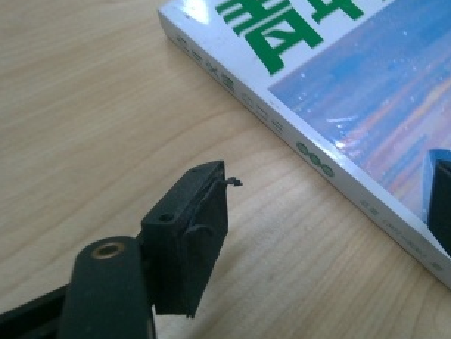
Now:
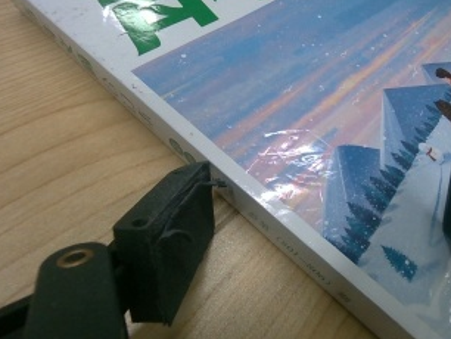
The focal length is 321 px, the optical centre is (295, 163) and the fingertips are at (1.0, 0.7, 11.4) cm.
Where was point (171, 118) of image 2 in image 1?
[302, 127]
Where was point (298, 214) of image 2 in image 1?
[403, 203]
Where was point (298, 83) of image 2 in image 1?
[393, 95]
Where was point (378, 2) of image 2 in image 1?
out of view
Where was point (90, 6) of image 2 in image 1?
[228, 35]
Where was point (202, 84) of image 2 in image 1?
[320, 99]
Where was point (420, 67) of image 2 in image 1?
out of view
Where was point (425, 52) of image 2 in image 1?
out of view
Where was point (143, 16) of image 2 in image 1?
[268, 42]
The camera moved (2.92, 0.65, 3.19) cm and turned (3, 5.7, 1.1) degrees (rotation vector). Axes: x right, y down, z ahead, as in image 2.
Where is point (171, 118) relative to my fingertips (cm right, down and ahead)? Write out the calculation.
In image 1: (302, 127)
Lens distortion: small
Corrected for the turn = (302, 127) rotated by (-3, -5.7, -1.1) degrees = (270, 144)
Disparity in x = 270 - 171 = 99 px
Pixels from centre = 270 - 295 = -25 px
Depth = (focal length · move right - pixels from centre · move ahead) / disparity = (321 · 2.92 - (-25) · 3.19) / 99 = (937.32 - (-79.75)) / 99 = 1017.07 / 99 = 10.3 cm
Right of the camera = (x - centre x) · depth / focal length = (171 - 295) · 10.3 / 321 = -4.0 cm
Down from the camera = (y - centre y) · depth / focal length = (118 - 163) · 10.3 / 321 = -1.4 cm
From the fingertips = (right, down, depth) - fingertips = (-4.0, -1.4, 10.3) - (1.0, 0.7, 11.4) = (-5.0, -2.1, -1.1) cm
Between the fingers? no
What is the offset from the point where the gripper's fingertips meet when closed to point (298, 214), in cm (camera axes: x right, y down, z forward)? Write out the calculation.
In image 1: (403, 203)
Lens distortion: small
Corrected for the turn = (403, 203) rotated by (-3, -5.7, -1.1) degrees = (370, 217)
Disparity in x = 370 - 298 = 72 px
Pixels from centre = 370 - 295 = 75 px
Depth = (focal length · move right - pixels from centre · move ahead) / disparity = (321 · 2.92 - 75 · 3.19) / 72 = (937.32 - 239.25) / 72 = 698.07 / 72 = 9.7 cm
Right of the camera = (x - centre x) · depth / focal length = (298 - 295) · 9.7 / 321 = 0.1 cm
Down from the camera = (y - centre y) · depth / focal length = (214 - 163) · 9.7 / 321 = 1.5 cm
From the fingertips = (right, down, depth) - fingertips = (0.1, 1.5, 9.7) - (1.0, 0.7, 11.4) = (-0.9, 0.8, -1.7) cm
Between the fingers? yes
